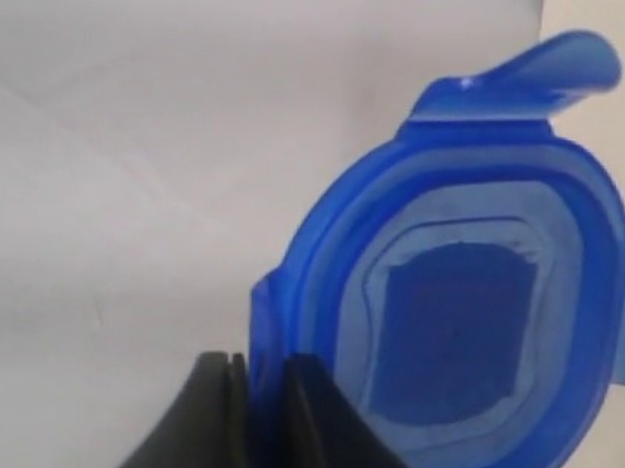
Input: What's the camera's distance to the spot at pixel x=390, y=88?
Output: 44.2 cm
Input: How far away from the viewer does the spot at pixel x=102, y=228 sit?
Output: 39.4 cm
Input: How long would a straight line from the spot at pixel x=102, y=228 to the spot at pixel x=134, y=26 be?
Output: 11.0 cm
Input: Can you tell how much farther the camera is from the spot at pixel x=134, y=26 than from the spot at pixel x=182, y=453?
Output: 30.9 cm
